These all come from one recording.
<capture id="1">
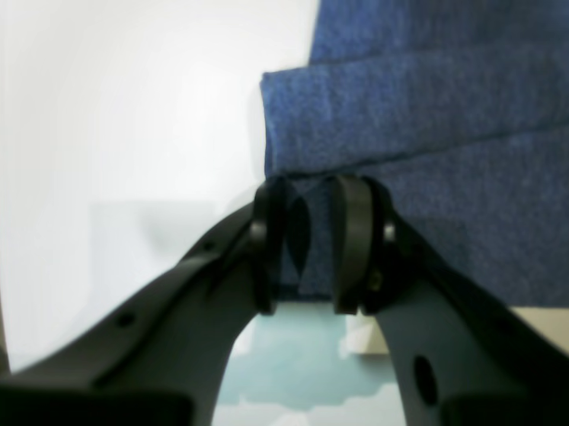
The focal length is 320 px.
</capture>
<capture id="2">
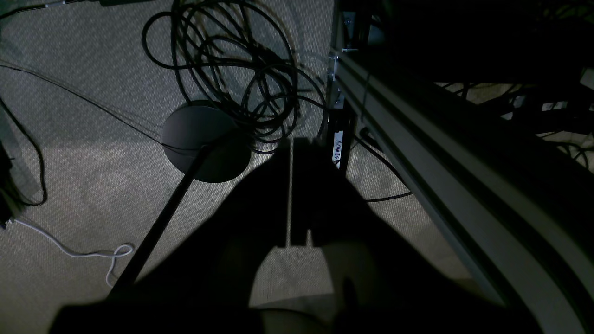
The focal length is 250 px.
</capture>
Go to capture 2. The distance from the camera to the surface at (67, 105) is 25.2 centimeters.
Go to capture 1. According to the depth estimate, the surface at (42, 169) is 13.2 centimeters from the camera.
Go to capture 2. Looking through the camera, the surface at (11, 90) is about 23.9 centimeters away.
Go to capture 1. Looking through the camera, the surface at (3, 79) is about 12.5 centimeters away.
